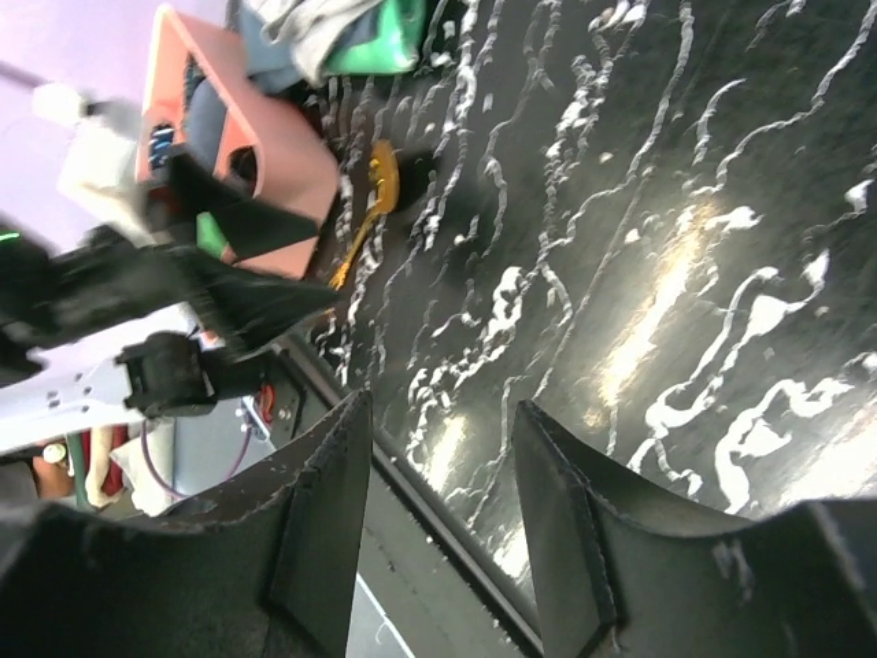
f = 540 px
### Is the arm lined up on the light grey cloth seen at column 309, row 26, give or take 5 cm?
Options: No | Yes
No

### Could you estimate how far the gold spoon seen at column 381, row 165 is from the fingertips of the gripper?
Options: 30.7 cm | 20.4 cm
30.7 cm

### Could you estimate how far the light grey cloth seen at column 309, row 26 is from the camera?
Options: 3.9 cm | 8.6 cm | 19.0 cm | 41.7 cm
41.7 cm

